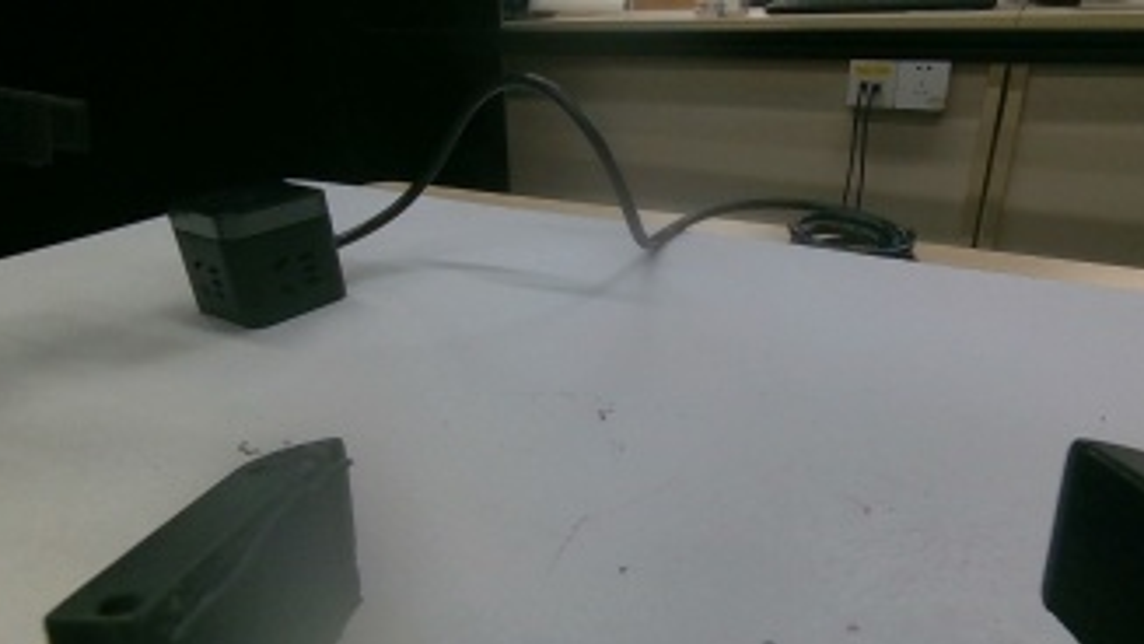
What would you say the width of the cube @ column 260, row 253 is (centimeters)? 7.5 cm
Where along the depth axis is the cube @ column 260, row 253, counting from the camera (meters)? 0.356 m
